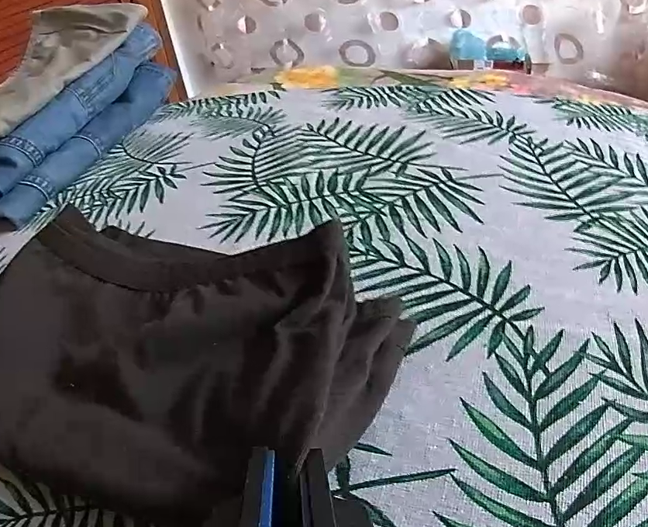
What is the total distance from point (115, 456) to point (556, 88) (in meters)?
1.49

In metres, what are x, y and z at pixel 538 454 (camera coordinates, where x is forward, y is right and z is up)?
(0.139, 0.071, -0.059)

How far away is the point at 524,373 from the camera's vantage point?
0.545ft

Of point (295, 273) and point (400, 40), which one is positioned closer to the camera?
point (295, 273)

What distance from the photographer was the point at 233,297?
19.4 cm

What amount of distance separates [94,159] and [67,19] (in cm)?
18.5

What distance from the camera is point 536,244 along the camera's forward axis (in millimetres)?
226

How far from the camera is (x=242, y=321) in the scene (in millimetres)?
184

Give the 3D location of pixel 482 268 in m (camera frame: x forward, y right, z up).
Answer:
(0.217, 0.073, 0.000)

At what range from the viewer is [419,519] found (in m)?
0.13

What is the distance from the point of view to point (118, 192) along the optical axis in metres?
0.35

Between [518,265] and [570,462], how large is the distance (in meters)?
0.10

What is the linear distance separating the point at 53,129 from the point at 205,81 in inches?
85.88

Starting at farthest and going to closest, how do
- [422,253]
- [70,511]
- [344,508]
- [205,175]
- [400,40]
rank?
[400,40]
[205,175]
[422,253]
[70,511]
[344,508]

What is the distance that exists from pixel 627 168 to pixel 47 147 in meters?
0.45

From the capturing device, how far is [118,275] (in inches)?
8.41

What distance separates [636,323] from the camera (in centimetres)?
17.7

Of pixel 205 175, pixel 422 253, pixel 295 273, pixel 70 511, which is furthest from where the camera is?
pixel 205 175

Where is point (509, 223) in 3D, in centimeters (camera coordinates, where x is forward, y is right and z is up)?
(24.3, 9.7, 2.3)

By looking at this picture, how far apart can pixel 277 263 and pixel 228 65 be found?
91.98 inches

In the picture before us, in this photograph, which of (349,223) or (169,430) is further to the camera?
(349,223)

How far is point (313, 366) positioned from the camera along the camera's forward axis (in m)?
0.15

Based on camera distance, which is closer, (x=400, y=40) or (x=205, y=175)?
(x=205, y=175)
